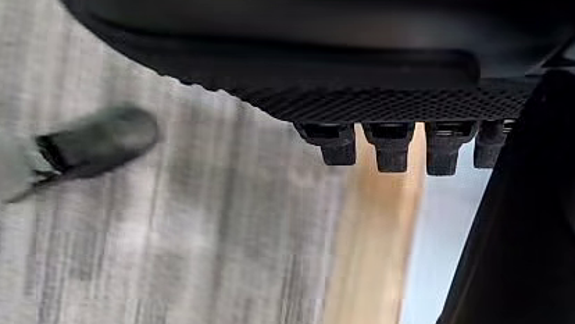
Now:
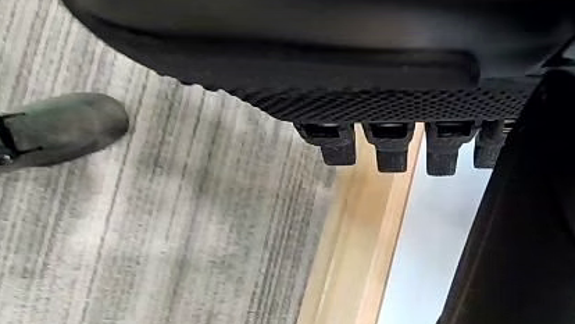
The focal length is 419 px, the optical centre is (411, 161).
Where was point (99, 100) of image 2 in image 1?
[130, 113]
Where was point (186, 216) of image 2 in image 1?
[219, 212]
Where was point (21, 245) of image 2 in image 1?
[77, 250]
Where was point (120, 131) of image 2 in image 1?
[152, 140]
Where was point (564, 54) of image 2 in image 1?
on the gripper
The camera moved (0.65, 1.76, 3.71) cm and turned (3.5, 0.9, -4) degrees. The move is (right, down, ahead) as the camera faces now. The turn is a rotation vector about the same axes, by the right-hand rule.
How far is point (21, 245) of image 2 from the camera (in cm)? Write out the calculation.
Match in image 1: (77, 250)
Lens distortion: small
Without the rotation = (77, 250) rotated by (-3.5, -0.9, 4) degrees = (55, 254)
Shift in x = 55 − 21 = 34 px
Pixels from centre = 55 − 411 = -356 px
Depth = (focal length × move right − pixels from centre × move ahead) ÷ shift = (419 × 0.65 − (-356) × 3.71) ÷ 34 = (272.35 − (-1320.76)) ÷ 34 = 1593.11 ÷ 34 = 46.9 cm
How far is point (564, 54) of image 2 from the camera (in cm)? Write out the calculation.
Match in image 1: it moves with the camera, so can't triangulate
Depth by eye ≈ 6.2 cm
